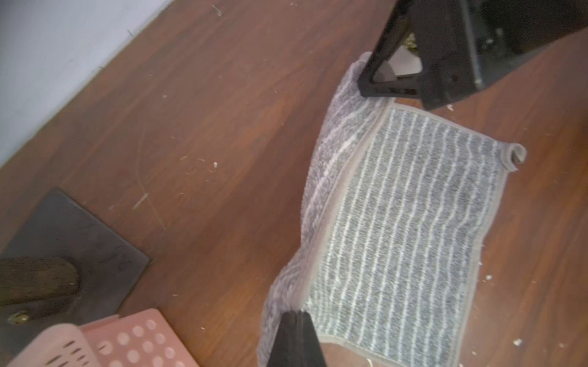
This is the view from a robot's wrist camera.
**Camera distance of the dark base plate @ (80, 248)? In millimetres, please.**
Approx. 224 millimetres.

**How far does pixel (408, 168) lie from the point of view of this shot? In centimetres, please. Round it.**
Approx. 23 centimetres.

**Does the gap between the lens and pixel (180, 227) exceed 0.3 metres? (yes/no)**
No.

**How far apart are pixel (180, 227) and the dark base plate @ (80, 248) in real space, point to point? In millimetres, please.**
Approx. 110 millimetres.

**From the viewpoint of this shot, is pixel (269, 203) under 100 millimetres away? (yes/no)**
No.

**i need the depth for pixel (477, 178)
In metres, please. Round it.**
Approx. 0.22 metres.

